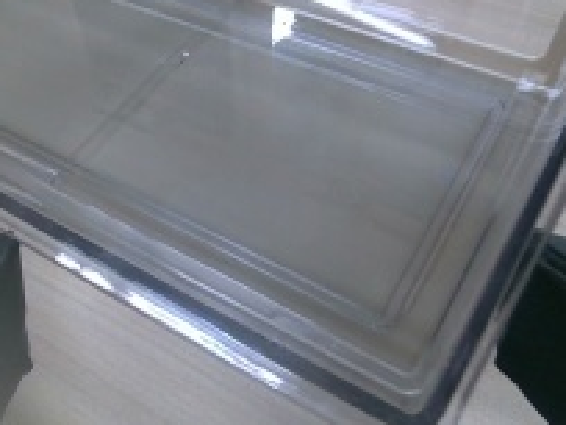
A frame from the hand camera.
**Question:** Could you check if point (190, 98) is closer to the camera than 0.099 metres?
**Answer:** no

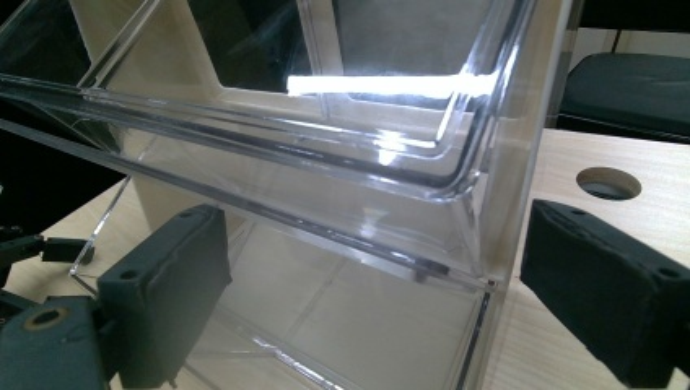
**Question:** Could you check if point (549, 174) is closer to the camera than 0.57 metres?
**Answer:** yes

